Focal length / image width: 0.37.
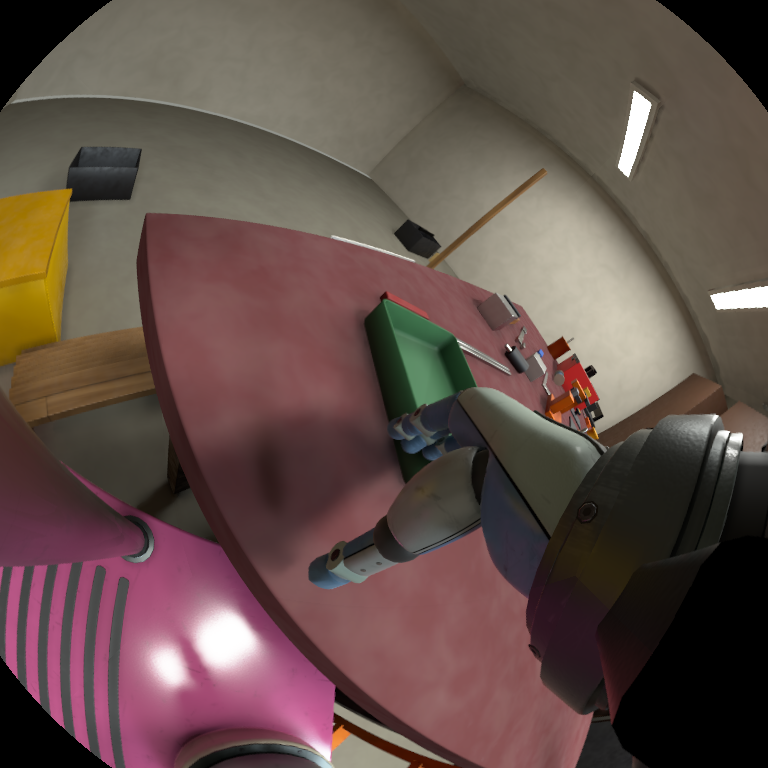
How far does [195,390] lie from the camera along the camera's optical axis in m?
0.137

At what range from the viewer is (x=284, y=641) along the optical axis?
220mm

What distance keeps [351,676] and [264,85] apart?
551.0 centimetres

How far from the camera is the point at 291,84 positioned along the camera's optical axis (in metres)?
2.492

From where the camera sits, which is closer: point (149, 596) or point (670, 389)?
point (149, 596)

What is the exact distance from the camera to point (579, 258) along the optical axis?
353.4cm

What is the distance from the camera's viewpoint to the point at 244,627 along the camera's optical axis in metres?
0.204

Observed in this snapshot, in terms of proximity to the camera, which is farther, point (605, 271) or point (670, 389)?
point (605, 271)

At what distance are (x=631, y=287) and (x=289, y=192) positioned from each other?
16.269ft

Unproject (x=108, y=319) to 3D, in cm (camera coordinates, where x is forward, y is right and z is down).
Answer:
(70.2, -105.9, -24.8)

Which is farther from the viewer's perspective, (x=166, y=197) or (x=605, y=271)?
(x=605, y=271)

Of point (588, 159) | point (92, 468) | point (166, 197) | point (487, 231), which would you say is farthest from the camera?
point (487, 231)

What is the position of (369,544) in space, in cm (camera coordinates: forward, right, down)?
(8.7, -0.5, 5.6)

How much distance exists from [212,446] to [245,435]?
2.2 cm

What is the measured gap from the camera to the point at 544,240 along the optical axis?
379.8cm

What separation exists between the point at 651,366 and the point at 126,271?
19.560 ft

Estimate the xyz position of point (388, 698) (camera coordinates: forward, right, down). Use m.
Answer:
(0.098, 0.003, 0.196)

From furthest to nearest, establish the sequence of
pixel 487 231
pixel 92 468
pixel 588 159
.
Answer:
pixel 487 231 → pixel 588 159 → pixel 92 468

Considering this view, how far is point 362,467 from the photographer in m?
0.194

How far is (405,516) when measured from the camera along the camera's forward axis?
7.8 centimetres

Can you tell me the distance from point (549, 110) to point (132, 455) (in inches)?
221.18

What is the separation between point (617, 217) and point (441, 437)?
5.413 m

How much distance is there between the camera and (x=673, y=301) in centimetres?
268.8
